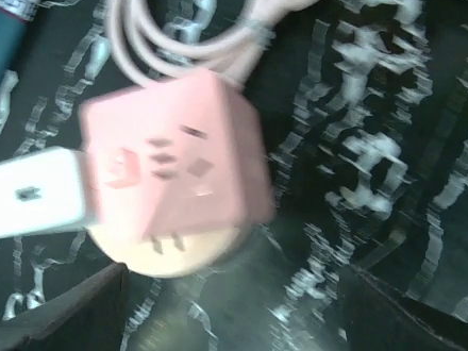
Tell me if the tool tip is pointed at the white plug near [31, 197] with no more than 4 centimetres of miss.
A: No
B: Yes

A

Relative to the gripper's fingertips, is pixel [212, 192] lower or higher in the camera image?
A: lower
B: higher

B

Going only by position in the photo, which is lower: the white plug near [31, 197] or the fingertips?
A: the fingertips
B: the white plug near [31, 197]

A

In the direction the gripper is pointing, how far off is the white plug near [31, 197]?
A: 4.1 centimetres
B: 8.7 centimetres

A

